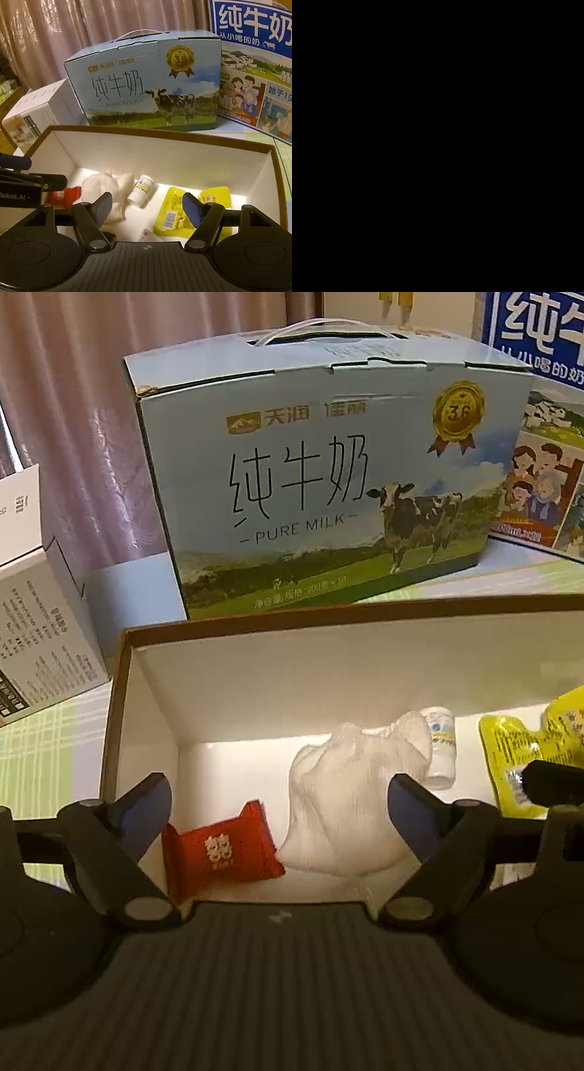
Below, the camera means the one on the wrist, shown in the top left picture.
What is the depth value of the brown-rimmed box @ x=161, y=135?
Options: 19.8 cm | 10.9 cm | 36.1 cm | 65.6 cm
19.8 cm
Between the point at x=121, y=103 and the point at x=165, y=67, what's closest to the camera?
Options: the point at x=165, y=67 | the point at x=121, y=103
the point at x=165, y=67
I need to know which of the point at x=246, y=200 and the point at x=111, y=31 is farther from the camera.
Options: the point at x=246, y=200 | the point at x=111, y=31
the point at x=111, y=31
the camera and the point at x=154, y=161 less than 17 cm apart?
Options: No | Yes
No
